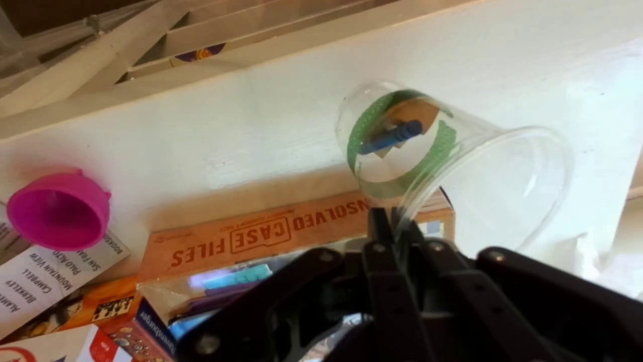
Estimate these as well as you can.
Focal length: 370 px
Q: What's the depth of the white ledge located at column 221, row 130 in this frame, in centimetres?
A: 26.9 centimetres
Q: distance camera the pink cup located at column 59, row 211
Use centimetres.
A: 27.8 centimetres
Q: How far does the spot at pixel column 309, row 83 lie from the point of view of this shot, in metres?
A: 0.256 metres
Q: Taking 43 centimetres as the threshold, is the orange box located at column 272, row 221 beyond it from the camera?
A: no
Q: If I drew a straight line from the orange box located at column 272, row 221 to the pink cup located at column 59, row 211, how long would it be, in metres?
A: 0.159 metres
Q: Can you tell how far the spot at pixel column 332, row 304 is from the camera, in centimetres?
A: 12.1 centimetres
